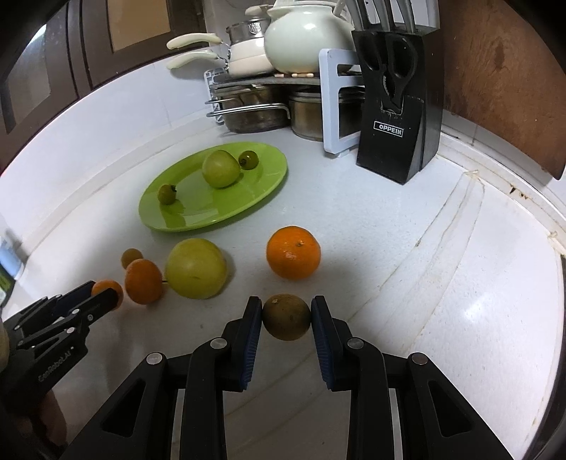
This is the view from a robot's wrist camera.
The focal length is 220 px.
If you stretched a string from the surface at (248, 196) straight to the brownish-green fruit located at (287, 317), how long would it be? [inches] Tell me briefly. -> Roughly 6.5in.
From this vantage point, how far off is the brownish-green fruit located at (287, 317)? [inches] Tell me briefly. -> Estimated at 4.2in.
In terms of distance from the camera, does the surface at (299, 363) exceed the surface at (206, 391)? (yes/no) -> yes
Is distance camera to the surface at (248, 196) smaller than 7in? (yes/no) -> no
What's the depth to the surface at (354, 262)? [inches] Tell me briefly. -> It's about 7.2in away.
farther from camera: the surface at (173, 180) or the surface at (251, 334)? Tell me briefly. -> The surface at (173, 180) is deeper.
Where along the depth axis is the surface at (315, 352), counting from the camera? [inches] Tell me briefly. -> Looks like 5.3in.
